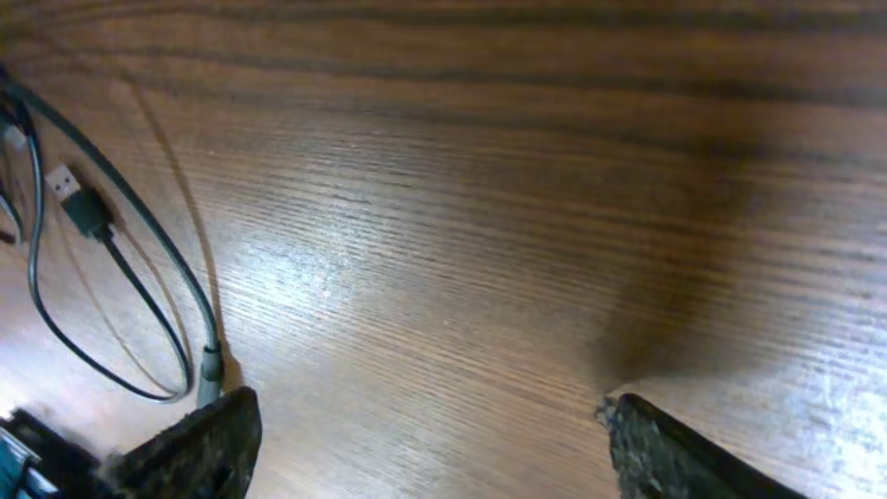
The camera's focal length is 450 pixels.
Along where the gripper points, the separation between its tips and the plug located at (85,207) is 11 centimetres.
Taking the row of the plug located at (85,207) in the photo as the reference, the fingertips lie below it.
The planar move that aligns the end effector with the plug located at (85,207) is 16 centimetres left and 1 centimetre up.
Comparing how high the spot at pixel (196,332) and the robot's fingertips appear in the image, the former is higher.
